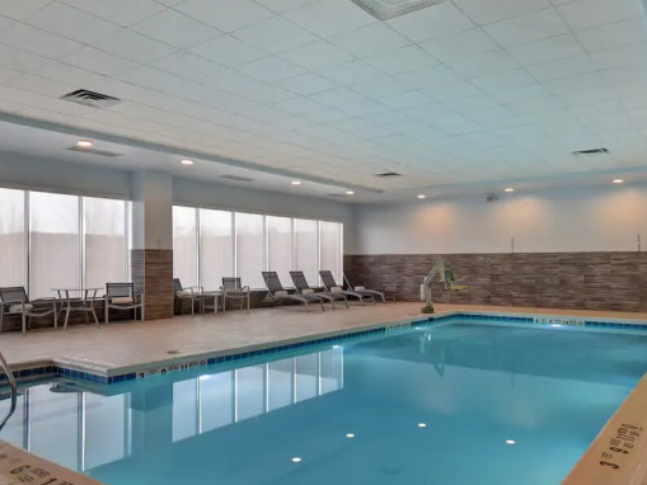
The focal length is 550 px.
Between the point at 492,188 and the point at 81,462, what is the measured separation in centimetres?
1023

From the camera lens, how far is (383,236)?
14.5m

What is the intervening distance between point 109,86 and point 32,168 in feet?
12.7

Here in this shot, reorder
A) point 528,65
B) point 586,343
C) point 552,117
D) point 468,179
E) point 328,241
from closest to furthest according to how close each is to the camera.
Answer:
point 528,65 → point 552,117 → point 586,343 → point 468,179 → point 328,241

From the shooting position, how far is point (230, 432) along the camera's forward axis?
403cm

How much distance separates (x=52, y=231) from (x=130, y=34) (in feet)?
18.3

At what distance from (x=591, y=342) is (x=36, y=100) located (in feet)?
26.0

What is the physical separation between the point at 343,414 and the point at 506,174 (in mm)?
7045

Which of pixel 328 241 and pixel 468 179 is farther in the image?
pixel 328 241

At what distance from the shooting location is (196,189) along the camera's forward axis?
10.9m

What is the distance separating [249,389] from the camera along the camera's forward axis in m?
5.27

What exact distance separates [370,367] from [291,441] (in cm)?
266

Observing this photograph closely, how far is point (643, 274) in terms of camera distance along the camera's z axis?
1073 cm

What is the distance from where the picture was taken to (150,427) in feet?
13.6

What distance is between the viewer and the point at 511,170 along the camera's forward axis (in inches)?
385

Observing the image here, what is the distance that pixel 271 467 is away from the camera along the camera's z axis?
3.34 meters

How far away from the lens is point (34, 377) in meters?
5.34

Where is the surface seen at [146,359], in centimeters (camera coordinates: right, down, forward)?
(-180, 120, 551)

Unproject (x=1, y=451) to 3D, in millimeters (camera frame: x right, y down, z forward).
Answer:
(-1709, 1112, 2833)

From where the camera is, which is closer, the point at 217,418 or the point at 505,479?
the point at 505,479

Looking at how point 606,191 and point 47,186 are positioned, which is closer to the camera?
point 47,186

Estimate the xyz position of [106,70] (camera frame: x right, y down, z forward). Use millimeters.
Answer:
(-1894, -1492, 4835)

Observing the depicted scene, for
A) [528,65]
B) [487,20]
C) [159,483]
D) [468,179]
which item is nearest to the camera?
[159,483]
